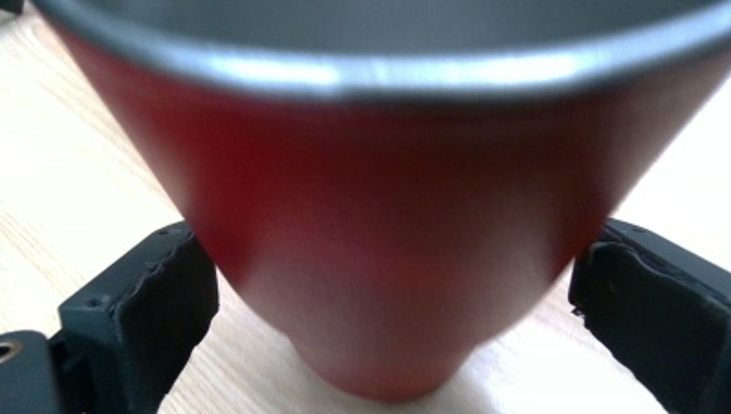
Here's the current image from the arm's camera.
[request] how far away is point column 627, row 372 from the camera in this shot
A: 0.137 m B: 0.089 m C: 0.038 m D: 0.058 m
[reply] A
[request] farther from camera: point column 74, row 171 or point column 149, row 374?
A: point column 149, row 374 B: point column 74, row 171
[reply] B
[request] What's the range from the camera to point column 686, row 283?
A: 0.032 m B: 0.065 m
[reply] B
